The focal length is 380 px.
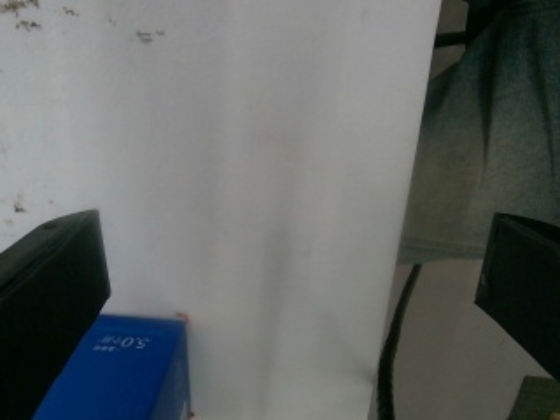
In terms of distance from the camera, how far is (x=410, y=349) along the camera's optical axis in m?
1.02

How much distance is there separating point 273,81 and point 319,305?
15.3 cm

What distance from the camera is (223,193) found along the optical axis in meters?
0.24

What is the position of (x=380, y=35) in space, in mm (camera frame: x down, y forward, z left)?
(-96, 213, -55)

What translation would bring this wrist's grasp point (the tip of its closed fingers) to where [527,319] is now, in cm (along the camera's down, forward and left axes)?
(1.5, -3.1, -5.0)

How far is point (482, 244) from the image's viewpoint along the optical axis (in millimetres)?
375

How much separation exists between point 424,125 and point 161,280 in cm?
27.6

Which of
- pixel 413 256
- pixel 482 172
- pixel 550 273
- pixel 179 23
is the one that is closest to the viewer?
pixel 550 273

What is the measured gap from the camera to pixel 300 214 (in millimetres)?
247

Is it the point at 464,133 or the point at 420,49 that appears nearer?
the point at 420,49

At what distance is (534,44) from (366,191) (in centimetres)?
21.8

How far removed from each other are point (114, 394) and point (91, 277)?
166mm

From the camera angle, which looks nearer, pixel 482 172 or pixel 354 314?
pixel 354 314

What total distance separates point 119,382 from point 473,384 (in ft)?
3.66

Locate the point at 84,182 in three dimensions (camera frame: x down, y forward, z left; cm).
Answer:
(-1.8, 24.0, 12.8)

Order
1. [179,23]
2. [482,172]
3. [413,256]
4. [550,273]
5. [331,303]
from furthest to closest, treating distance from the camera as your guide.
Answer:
[413,256] → [482,172] → [331,303] → [179,23] → [550,273]

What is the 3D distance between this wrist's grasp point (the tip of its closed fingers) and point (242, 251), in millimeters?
146

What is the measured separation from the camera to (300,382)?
292mm

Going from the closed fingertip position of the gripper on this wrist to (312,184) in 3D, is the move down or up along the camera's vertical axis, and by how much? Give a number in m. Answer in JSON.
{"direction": "up", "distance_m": 0.023}

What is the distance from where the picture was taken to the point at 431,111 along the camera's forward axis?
0.37 meters

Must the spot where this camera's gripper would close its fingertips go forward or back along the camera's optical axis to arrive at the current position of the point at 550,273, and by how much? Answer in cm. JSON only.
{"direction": "back", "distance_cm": 3.8}

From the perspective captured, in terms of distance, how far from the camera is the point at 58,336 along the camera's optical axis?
6.9 centimetres

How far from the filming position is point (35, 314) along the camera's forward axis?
6.2 centimetres

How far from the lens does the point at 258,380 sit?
11.51 inches

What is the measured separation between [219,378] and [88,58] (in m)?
0.24

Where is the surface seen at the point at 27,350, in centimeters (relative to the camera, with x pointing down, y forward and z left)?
(2.4, 6.1, 4.3)

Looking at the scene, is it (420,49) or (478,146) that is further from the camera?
(478,146)
